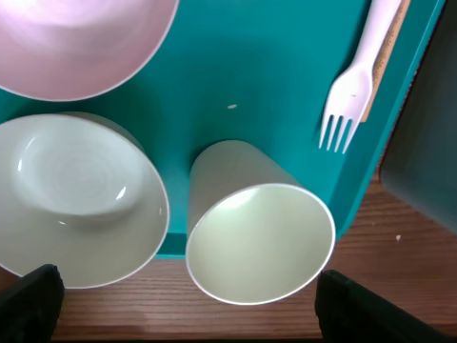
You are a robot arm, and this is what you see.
**Question:** What's the planar correction from the current tool axis to the tray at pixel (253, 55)?
**Answer:** Move 0.040 metres to the right and 0.053 metres up.

**Question:** Tell me if the tool tip is pointed at the cup at pixel (262, 227) with no more than 0.03 metres of miss. Reply YES or NO.
**Answer:** NO

**Question:** What's the camera's distance to the cup at pixel (262, 227)?
**Answer:** Close to 0.206 metres.

**Question:** gripper pushed 0.06 metres where it points... still short of the tray? Reply YES or NO.
**Answer:** YES

